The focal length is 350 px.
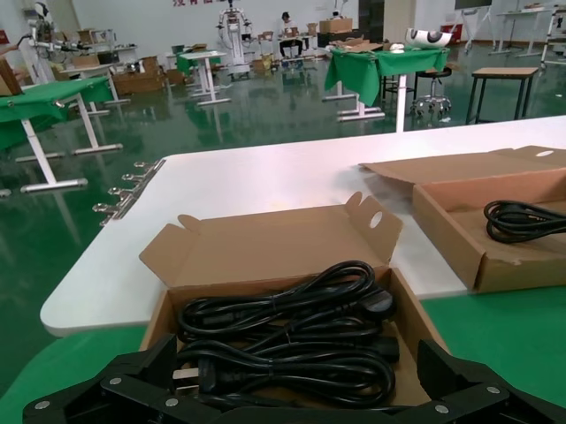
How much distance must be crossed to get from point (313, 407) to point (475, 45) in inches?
281.12

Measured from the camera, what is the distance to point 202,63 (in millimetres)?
5051

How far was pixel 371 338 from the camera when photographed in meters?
0.304

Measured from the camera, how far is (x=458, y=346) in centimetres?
31.3

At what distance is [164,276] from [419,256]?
0.984 feet

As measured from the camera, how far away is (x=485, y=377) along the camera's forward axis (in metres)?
0.107

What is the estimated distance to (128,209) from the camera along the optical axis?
2.025ft

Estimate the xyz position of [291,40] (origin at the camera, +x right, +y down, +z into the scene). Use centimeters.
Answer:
(19.0, -297.6, 604.6)

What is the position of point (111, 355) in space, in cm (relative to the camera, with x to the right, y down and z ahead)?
(-16.7, 14.4, 34.0)

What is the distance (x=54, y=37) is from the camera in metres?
5.135

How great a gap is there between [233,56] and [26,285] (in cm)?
544.9

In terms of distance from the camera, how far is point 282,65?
21.069ft

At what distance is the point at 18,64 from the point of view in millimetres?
4716

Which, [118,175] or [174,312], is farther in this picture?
[118,175]

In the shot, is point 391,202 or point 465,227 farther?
point 391,202

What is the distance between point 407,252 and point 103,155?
141.77 inches

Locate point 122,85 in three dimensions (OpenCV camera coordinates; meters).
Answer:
(-2.659, -2.100, 5.793)

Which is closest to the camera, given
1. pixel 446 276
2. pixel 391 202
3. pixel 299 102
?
pixel 446 276

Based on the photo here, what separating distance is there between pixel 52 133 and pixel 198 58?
216.6 centimetres

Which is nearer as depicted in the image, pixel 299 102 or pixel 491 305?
pixel 491 305

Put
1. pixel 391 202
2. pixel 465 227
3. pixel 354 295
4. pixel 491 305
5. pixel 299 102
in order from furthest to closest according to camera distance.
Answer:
pixel 299 102, pixel 391 202, pixel 465 227, pixel 491 305, pixel 354 295

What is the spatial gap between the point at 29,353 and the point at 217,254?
1366 mm

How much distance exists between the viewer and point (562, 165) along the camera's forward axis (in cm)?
49.8
